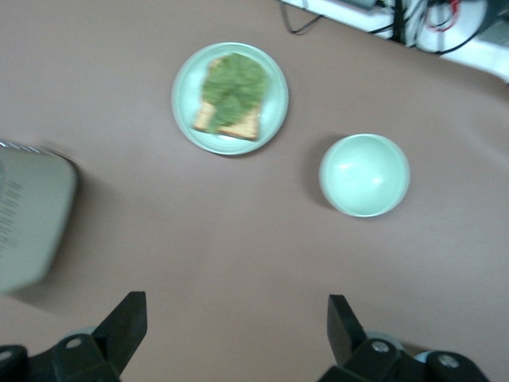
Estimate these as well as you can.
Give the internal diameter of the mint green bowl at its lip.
0.13 metres
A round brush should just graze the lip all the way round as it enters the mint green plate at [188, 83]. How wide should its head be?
0.19 metres
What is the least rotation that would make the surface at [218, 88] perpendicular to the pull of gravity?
7 degrees
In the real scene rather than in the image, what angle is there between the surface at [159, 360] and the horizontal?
0 degrees
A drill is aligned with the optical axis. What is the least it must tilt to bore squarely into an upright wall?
86 degrees
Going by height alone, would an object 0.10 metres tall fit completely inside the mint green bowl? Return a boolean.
false
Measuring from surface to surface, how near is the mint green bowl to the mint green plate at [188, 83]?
0.09 metres
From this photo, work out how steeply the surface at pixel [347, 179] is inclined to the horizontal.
5 degrees
